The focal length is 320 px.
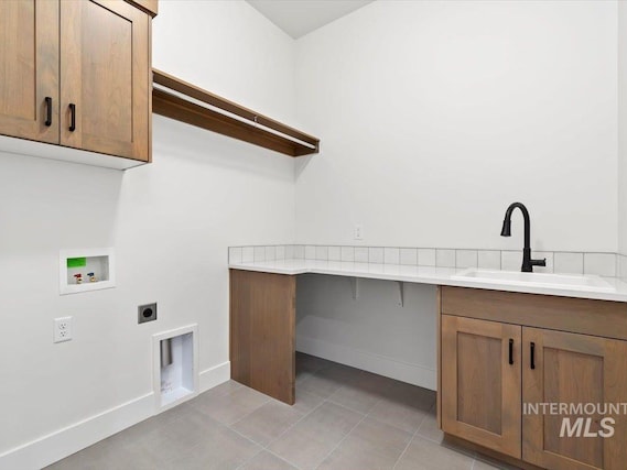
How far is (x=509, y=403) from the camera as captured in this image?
139 centimetres

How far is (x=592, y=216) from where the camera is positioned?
5.55 feet

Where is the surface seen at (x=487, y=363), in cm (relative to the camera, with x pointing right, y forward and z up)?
(79, 145, -58)

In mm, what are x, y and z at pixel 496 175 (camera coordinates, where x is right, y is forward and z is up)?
(1106, 1941, 360)

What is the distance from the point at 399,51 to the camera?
7.59 ft

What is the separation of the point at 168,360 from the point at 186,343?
0.47 ft

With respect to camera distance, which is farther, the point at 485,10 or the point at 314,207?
the point at 314,207

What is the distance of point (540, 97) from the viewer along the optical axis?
1.81m

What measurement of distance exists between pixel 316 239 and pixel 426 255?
3.09 ft

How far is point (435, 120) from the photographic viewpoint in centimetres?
216

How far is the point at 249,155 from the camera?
2461 mm

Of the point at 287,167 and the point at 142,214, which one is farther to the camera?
the point at 287,167

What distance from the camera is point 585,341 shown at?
124 cm

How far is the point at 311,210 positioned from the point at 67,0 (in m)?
1.96

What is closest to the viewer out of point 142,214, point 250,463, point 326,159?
point 250,463

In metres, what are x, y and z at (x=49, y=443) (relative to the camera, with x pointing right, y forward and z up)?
(-1.21, 1.41, -0.95)

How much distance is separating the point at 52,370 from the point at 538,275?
2.45 metres

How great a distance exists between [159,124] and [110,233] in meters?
0.71

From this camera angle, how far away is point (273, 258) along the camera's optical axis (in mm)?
2633

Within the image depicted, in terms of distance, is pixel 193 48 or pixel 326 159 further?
pixel 326 159

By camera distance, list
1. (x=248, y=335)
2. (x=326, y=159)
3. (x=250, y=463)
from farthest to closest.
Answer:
(x=326, y=159) → (x=248, y=335) → (x=250, y=463)

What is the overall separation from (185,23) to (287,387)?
2404 millimetres

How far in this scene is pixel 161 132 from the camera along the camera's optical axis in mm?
1880
